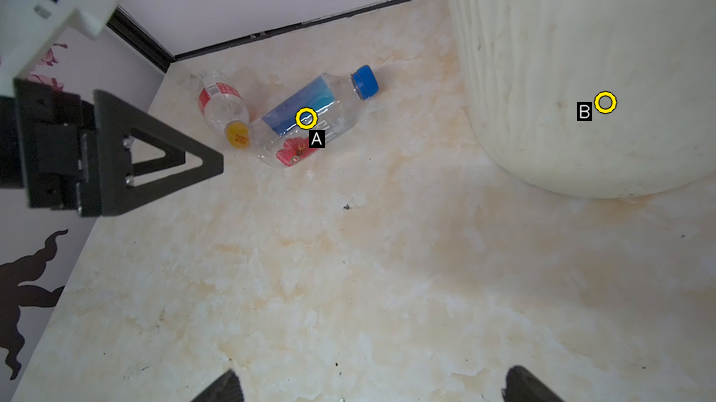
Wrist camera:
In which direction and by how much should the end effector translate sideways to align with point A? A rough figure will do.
Relative to the jaws, the side-to-side position of point A is 8 centimeters left.
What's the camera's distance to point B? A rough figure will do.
Point B sits 13 centimeters from the camera.
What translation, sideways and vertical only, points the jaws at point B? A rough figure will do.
You point straight at point B after moving 11 centimeters right and 8 centimeters up.
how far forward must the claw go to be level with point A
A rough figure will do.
Only counting the approach direction, point A is forward of the fingertip plane by 28 centimeters.
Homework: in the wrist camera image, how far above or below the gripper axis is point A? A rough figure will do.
The up/down move of the end effector in its own frame that lines it up with point A is 5 centimeters up.
